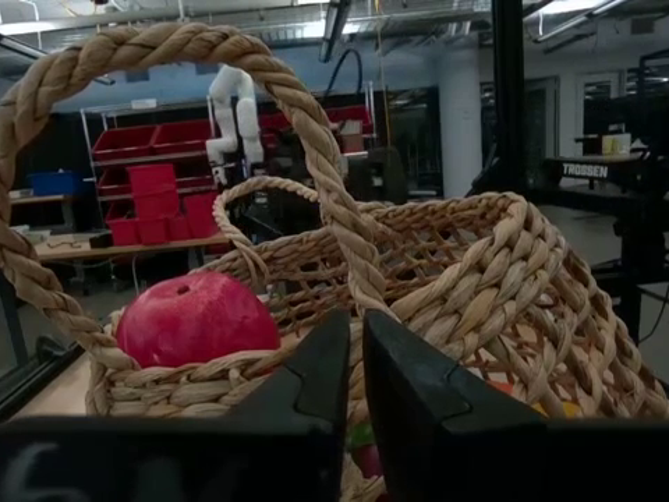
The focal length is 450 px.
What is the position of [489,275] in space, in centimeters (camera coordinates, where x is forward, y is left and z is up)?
(14.9, -5.1, -0.8)

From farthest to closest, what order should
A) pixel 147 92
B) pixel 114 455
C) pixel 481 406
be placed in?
pixel 147 92
pixel 481 406
pixel 114 455

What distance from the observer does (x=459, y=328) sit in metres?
0.140

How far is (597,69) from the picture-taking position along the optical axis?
4.801m

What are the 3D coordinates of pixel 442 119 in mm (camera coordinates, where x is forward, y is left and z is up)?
(4923, -1165, 1425)

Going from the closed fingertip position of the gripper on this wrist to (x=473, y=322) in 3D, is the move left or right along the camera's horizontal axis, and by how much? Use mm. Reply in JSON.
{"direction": "right", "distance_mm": 36}

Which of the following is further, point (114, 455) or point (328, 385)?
point (328, 385)

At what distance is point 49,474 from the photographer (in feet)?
0.106

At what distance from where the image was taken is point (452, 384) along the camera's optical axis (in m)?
0.068

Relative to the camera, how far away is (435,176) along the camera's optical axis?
486.0cm

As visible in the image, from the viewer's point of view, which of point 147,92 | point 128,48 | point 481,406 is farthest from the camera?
point 147,92

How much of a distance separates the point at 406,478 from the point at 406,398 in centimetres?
1.5

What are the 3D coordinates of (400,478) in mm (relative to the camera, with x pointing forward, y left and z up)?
(78, -11, -39)

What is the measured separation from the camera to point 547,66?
486.7 centimetres

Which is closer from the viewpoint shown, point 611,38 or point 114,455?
point 114,455

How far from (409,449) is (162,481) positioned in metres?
0.050

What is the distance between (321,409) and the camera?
60 mm

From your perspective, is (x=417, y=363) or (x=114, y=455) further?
(x=417, y=363)

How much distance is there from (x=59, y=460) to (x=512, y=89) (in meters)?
0.752

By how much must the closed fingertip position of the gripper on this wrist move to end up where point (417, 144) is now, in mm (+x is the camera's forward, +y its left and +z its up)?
(4835, -891, 1179)

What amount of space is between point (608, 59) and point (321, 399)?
231.23 inches

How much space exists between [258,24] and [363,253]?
15.717 ft

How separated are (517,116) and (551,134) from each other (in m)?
4.868

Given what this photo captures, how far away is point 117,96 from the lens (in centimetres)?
425.9

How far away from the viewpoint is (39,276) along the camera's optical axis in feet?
0.381

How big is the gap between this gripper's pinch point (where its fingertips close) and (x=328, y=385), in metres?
0.043

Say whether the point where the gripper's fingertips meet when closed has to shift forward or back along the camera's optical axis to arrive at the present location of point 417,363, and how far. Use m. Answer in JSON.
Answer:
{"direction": "back", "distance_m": 0.034}
